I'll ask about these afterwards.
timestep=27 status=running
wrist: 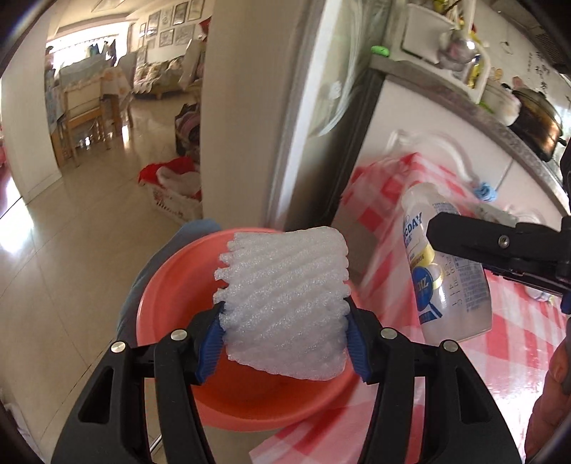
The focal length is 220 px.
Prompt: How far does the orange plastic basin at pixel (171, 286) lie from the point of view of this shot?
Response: I'd estimate 202 mm.

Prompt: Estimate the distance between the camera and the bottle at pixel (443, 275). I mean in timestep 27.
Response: It's about 83 mm away.

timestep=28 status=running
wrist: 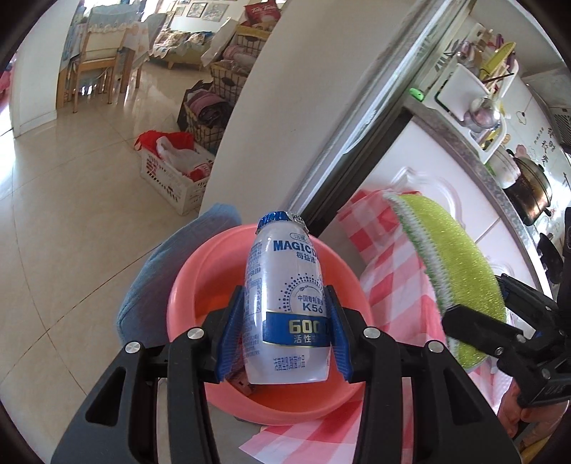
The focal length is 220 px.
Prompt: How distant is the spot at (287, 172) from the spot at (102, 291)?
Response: I'd say 690 mm.

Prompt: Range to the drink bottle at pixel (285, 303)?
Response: About 90 mm from the camera.

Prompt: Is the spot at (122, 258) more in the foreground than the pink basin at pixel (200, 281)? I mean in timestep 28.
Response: Nope

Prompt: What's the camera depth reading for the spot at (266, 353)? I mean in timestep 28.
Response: Approximately 81 mm.

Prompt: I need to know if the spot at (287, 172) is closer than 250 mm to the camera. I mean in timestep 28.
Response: Nope

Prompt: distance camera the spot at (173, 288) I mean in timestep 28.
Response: 155 mm or so.

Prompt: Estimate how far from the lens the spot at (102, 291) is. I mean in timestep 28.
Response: Roughly 514 mm.

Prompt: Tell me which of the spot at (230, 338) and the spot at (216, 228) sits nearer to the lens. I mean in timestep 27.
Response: The spot at (230, 338) sits closer.

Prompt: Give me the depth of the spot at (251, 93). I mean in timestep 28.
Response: Around 362 mm.

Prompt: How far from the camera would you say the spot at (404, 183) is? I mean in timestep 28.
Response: Depth: 549 mm.

